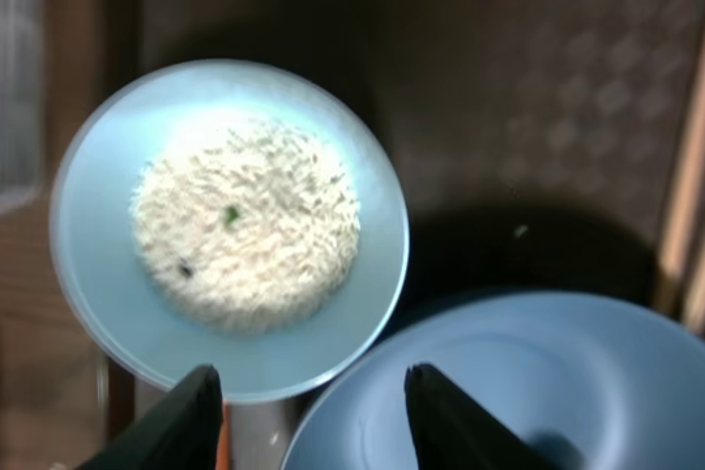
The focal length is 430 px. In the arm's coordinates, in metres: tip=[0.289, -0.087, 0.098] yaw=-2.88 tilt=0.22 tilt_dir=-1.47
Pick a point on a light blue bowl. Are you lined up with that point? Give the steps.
Light blue bowl: at (274, 364)
Going straight down, the gripper lands at: (304, 269)
Gap right in the image ~ -0.012 m
Gap up in the image ~ -0.037 m
Image right, in the arm's axes = (cos(yaw), sin(yaw)) = (cos(-2.88), sin(-2.88)) = (-0.966, -0.259)
Image up, in the arm's axes = (-sin(yaw), cos(yaw)) = (0.259, -0.966)
Move = gap right * image right + gap up * image up = -0.012 * (-0.966, -0.259) + (-0.037) * (0.259, -0.966) = (0.002, 0.039) m
New position = tip + move = (0.289, -0.087) + (0.002, 0.039) = (0.291, -0.048) m
Length of the move = sqrt(0.002**2 + 0.039**2) = 0.039 m
Lined up (within 0.02 m)? 0.039 >= 0.02, so no
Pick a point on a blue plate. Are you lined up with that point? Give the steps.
Blue plate: at (590, 374)
Going straight down, the gripper lands at: (304, 269)
Gap right in the image ~ 0.138 m
Gap up in the image ~ -0.056 m
Image right, in the arm's axes = (cos(yaw), sin(yaw)) = (cos(-2.88), sin(-2.88)) = (-0.966, -0.259)
Image up, in the arm's axes = (-sin(yaw), cos(yaw)) = (0.259, -0.966)
Move = gap right * image right + gap up * image up = 0.138 * (-0.966, -0.259) + (-0.056) * (0.259, -0.966) = (-0.148, 0.018) m
New position = tip + move = (0.289, -0.087) + (-0.148, 0.018) = (0.141, -0.069) m
Length of the move = sqrt((-0.148)**2 + 0.018**2) = 0.149 m
Lined up (within 0.02 m)? 0.149 >= 0.02, so no
